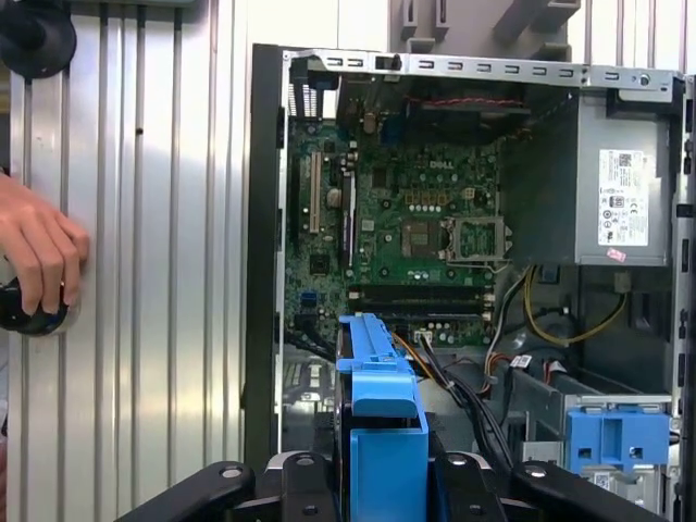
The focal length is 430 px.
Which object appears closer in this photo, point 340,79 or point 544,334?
point 340,79

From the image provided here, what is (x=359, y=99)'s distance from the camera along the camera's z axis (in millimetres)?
403

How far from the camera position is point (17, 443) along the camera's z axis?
1.552 feet

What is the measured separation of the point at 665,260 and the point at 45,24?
663 millimetres

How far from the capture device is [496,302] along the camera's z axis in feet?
1.626

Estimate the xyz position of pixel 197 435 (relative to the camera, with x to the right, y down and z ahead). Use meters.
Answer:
(-0.170, 0.192, 0.489)

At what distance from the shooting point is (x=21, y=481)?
18.68 inches

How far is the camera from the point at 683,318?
0.341m

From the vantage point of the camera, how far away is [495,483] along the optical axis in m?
0.114

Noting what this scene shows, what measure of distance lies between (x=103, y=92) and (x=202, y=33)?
0.132 metres

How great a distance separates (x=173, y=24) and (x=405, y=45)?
26.7 cm

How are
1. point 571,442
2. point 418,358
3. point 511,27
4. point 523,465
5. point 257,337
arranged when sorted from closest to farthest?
point 523,465 < point 257,337 < point 571,442 < point 418,358 < point 511,27

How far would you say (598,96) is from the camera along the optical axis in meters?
0.345

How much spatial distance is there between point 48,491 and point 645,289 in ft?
2.128

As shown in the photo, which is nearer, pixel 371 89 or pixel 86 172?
pixel 371 89

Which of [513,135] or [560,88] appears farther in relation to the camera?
[513,135]

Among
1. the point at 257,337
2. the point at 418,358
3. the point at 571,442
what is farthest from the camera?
the point at 418,358

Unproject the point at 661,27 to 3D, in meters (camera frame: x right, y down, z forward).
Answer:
(0.383, -0.291, 0.518)

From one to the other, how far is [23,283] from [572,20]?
0.668m

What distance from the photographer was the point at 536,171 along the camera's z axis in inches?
16.24

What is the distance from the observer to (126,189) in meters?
0.484

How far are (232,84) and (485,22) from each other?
0.992ft

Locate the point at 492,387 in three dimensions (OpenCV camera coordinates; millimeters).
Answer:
(158, 130, 465)
